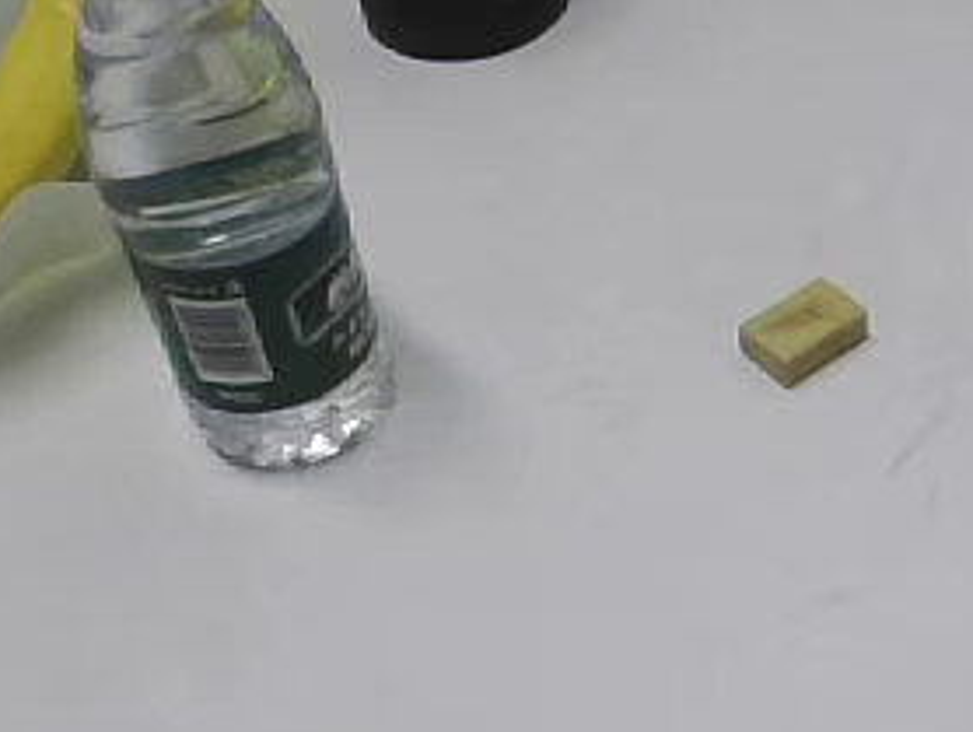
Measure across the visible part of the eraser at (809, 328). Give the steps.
True size ≈ 3.5 cm
Edges: (754, 363), (854, 300)
Size in pixels = sqrt((854 - 754)^2 + (363 - 300)^2) = 118 px
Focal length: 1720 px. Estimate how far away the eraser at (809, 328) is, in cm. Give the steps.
Depth = focal length * true size / size in pixels = 1720 * 3.5 / 118 = 51.0 cm
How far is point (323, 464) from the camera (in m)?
0.489
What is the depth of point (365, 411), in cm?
48.9
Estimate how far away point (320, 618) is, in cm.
45.1
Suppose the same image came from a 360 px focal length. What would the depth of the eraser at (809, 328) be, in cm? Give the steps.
Depth = focal length * true size / size in pixels = 360 * 3.5 / 118 = 10.7 cm
